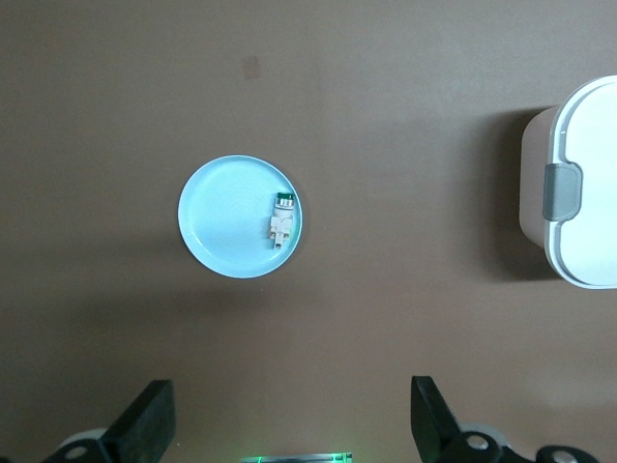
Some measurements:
Report the depth value at point <577, 443>.
A) 96.2 cm
B) 66.8 cm
B) 66.8 cm
checking depth order, point <586, 276> or point <278, 413> nearer the camera?
A) point <278, 413>
B) point <586, 276>
B) point <586, 276>
From where this photo was taken, how far away is point <389, 293>?
A) 62.9 cm
B) 32.0 cm
A) 62.9 cm
Distance from camera to point <210, 211>: does it exceed 30 cm?
A) No
B) Yes
B) Yes
